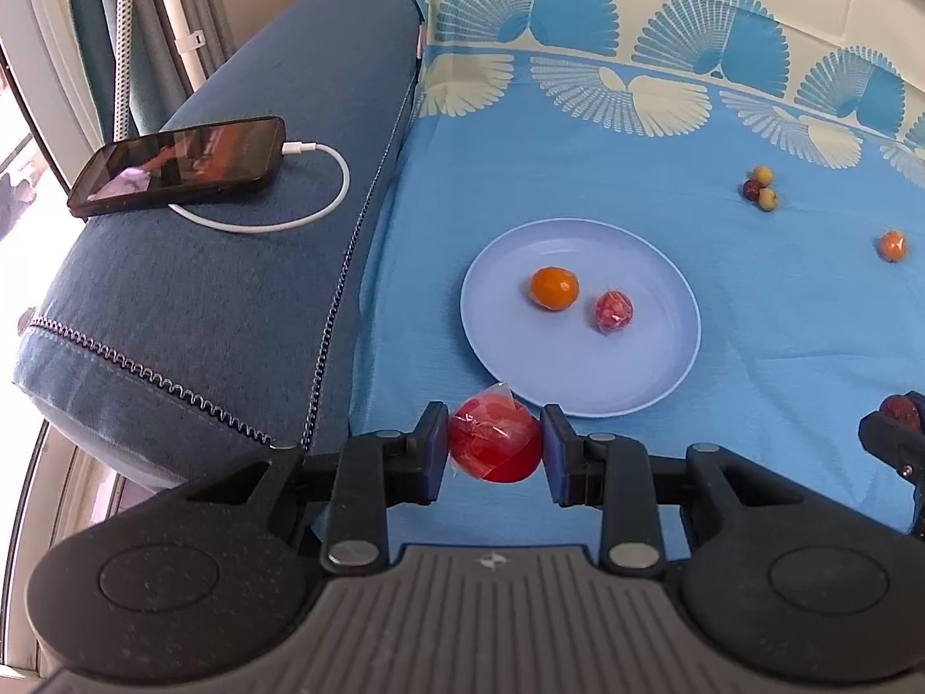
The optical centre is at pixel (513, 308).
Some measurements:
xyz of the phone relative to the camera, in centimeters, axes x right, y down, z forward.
(-18.4, -9.0, 26.3)
